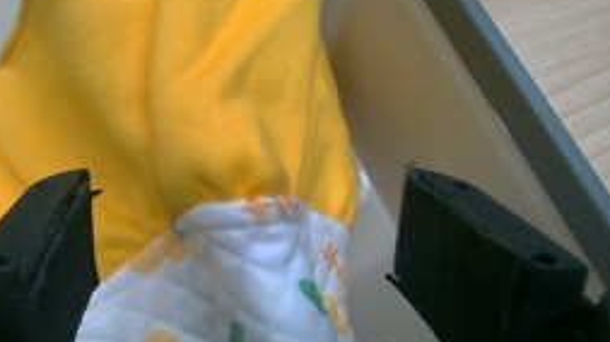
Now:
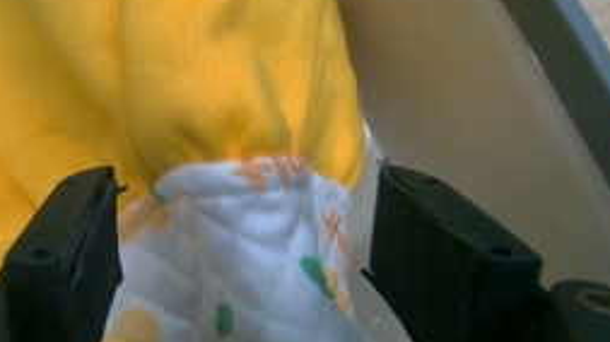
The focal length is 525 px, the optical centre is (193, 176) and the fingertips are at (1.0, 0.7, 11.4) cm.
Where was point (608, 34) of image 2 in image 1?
[580, 83]
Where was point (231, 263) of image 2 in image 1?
[240, 285]
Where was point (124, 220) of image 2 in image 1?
[148, 252]
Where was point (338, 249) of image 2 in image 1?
[336, 277]
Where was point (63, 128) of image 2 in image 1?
[97, 176]
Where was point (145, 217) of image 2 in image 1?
[167, 251]
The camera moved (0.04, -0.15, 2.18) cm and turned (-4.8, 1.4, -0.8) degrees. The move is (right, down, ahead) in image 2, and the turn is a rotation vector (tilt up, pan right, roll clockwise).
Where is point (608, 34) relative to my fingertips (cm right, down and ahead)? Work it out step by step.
Same point in image 1: (580, 83)
Lens distortion: small
With the camera's turn undone = (580, 83) rotated by (4.8, -1.4, 0.8) degrees = (569, 44)
Shift in x = 569 - 608 = -39 px
Pixels from centre = 569 - 193 = 376 px
Depth = (focal length * move right - pixels from centre * move ahead) / shift = (525 * 0.04 - 376 * 2.18) / (-39) = (21 - 819.68) / (-39) = -798.68 / (-39) = 20.5 cm
Right of the camera ~ 16.4 cm
Down from the camera ~ -5.6 cm
From the fingertips = (right, down, depth) - fingertips = (16.4, -5.6, 20.5) - (1.0, 0.7, 11.4) = (15.4, -6.3, 9.1) cm
If I closed now, would that point be between the fingertips? no
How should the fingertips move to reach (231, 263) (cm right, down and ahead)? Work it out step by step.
Same point in image 1: (240, 285)
Lens distortion: small
With the camera's turn undone = (240, 285) rotated by (4.8, -1.4, 0.8) degrees = (225, 240)
Shift in y = 240 - 263 = -23 px
Pixels from centre = 240 - 176 = 64 px
Depth = (focal length * move down - pixels from centre * move ahead) / shift = (525 * (-0.15) - 64 * 2.18) / (-23) = (-78.75 - 139.52) / (-23) = -218.27 / (-23) = 9.5 cm
Right of the camera = (x - centre x) * depth / focal length = (231 - 193) * 9.5 / 525 = 0.7 cm
Down from the camera = (y - centre y) * depth / focal length = (263 - 176) * 9.5 / 525 = 1.6 cm
From the fingertips = (right, down, depth) - fingertips = (0.7, 1.6, 9.5) - (1.0, 0.7, 11.4) = (-0.3, 0.9, -1.9) cm
If I closed now, would that point be between the fingertips? yes
